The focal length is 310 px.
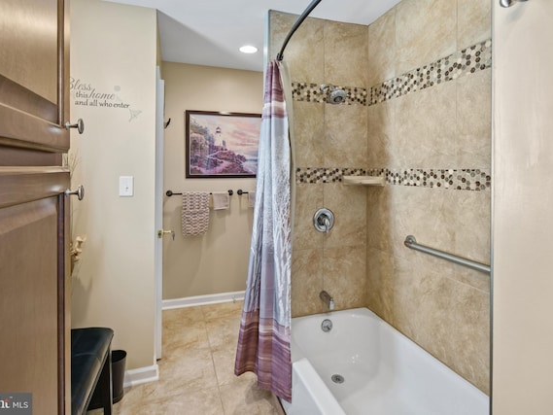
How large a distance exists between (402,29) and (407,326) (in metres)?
1.79

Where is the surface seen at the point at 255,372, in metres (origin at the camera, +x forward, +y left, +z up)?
(1.96, 0.13, -1.03)

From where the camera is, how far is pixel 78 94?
195cm

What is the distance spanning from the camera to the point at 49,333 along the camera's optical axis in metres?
0.65

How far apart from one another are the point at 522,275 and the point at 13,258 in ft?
2.69

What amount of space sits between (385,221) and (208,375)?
1632 millimetres

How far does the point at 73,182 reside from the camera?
1.95m

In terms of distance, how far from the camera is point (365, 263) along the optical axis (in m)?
2.31

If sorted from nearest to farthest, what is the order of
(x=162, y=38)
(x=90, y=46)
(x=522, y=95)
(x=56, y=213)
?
(x=522, y=95), (x=56, y=213), (x=90, y=46), (x=162, y=38)

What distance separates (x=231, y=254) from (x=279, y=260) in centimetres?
175

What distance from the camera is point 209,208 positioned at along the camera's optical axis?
3335 mm

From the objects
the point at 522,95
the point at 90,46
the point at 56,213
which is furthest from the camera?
the point at 90,46

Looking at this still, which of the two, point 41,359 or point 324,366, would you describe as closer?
point 41,359

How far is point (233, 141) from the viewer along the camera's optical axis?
3.39 metres

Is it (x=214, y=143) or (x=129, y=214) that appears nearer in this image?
(x=129, y=214)

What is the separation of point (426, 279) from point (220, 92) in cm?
265

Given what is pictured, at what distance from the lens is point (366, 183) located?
6.60 ft

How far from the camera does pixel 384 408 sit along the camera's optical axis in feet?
5.74

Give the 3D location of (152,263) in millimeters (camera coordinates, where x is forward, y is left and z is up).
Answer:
(2153, 853, -386)

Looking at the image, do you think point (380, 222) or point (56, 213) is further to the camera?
point (380, 222)

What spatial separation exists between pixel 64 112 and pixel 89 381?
3.85ft

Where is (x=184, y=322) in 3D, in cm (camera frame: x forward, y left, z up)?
(300, 88, -109)

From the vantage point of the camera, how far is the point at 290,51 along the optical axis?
2076mm
